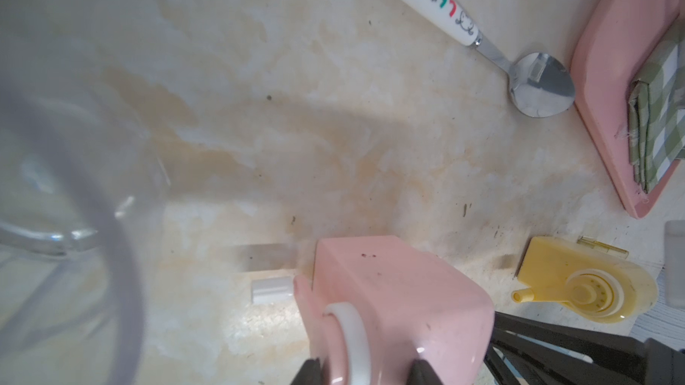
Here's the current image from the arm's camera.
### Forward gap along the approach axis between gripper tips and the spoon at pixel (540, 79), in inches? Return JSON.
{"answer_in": 5.2}

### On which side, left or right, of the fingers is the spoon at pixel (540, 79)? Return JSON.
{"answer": "right"}

